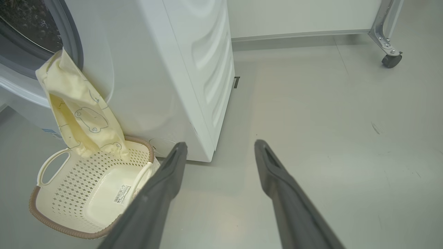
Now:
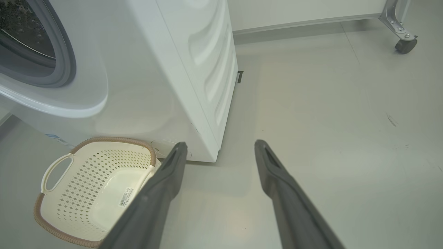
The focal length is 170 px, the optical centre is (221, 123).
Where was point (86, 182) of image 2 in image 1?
[81, 178]
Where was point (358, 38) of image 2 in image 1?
[349, 51]
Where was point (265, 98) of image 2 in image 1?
[260, 103]
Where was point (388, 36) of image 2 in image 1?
[376, 51]
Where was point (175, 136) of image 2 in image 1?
[173, 135]
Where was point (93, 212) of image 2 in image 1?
[87, 208]
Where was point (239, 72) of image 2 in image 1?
[236, 77]
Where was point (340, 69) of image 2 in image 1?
[331, 79]
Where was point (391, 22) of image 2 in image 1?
[379, 38]
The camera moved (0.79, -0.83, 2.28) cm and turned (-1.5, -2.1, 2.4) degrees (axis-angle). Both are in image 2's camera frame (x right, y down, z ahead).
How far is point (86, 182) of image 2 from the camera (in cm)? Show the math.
Same point in image 1: (81, 178)
Lens distortion: too large to triangulate
Estimated depth ≈ 49.0 cm
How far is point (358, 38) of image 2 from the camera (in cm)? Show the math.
Same point in image 1: (349, 51)
Lens distortion: too large to triangulate
Estimated depth ≈ 70.6 cm
